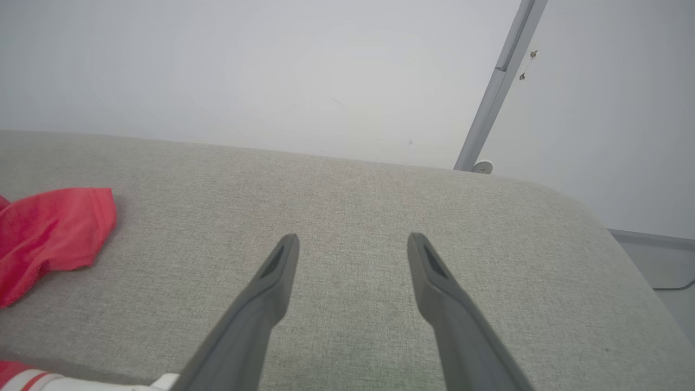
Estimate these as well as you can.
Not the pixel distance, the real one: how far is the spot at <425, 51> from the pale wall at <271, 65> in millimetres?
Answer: 250
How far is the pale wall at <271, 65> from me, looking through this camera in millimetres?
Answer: 442
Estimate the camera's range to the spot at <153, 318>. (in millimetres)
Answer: 185
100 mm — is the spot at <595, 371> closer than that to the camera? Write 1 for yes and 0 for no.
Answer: 0
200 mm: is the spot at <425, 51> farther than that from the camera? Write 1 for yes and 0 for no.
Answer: 1
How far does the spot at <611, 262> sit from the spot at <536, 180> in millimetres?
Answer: 399
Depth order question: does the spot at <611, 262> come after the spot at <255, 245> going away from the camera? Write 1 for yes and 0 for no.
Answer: 1
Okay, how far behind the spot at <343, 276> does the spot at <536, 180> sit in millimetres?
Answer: 409
